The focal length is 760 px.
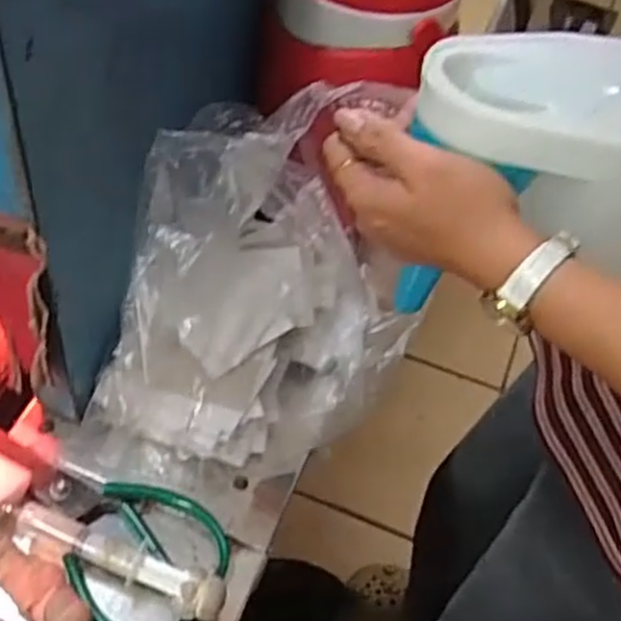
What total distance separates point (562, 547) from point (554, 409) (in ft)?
0.348

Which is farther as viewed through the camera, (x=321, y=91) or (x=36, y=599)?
(x=321, y=91)

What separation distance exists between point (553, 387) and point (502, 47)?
243mm

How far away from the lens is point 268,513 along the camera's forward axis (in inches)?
20.08

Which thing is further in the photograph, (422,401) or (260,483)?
(422,401)

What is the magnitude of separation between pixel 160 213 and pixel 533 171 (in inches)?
8.14

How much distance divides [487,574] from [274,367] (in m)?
0.301

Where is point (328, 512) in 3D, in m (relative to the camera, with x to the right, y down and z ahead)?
(0.034, 0.420, 1.567)

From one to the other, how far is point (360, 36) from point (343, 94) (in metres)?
0.078

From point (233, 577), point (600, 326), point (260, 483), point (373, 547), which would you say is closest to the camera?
point (600, 326)

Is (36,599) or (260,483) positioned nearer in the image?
(36,599)

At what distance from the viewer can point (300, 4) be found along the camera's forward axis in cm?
56.3

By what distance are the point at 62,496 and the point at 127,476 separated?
0.047 meters

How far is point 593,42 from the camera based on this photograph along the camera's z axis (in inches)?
17.62

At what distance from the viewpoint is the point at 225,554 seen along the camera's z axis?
18.72 inches

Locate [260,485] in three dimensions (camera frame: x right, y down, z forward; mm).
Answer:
(-35, 122, 521)

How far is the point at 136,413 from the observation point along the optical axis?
489mm

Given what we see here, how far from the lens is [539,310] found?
396 mm

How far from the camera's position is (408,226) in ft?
1.345

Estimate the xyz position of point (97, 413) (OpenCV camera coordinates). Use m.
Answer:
(-0.145, 0.070, 0.502)

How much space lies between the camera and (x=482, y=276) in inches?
15.80

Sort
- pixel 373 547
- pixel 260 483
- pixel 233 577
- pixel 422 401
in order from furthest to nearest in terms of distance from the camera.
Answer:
pixel 422 401, pixel 373 547, pixel 260 483, pixel 233 577

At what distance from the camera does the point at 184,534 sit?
486 millimetres
